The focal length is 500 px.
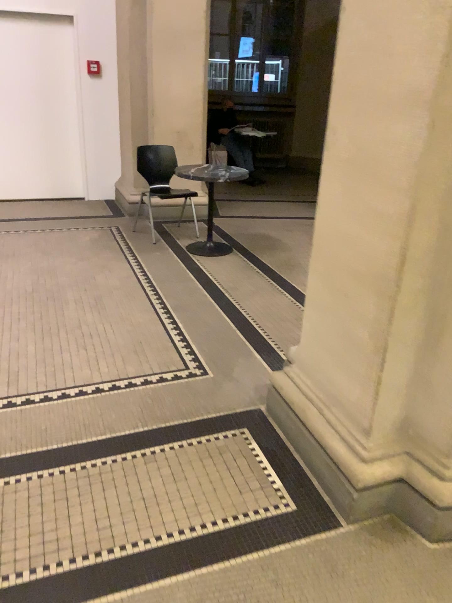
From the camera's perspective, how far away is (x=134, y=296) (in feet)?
11.6

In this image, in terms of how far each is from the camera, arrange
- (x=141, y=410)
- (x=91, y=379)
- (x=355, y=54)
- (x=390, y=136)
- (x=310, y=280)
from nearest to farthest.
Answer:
(x=390, y=136)
(x=355, y=54)
(x=310, y=280)
(x=141, y=410)
(x=91, y=379)

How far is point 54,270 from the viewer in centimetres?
392

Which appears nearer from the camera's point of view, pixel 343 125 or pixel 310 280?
pixel 343 125

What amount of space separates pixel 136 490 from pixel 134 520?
145mm

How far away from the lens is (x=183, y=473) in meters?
1.97

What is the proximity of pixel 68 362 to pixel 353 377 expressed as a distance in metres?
1.57

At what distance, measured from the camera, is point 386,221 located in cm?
157

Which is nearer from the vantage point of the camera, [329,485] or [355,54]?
[355,54]

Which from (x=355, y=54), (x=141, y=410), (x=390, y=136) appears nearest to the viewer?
(x=390, y=136)

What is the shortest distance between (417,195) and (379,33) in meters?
0.50

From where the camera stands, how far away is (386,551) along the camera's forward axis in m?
1.69

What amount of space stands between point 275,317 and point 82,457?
165 centimetres

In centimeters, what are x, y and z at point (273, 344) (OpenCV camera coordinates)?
(29, 29, 299)

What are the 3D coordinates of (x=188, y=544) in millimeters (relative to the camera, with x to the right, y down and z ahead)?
(-123, 833, 1673)

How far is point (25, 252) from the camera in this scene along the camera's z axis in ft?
14.1

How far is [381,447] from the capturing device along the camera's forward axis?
5.82ft

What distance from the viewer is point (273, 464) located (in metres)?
2.03

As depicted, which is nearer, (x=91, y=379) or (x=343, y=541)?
(x=343, y=541)

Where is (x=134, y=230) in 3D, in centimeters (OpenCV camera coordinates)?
(-91, -64, 499)

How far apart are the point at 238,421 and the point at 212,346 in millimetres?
718

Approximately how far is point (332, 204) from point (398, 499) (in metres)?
1.09

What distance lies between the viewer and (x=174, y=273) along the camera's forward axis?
3984 mm
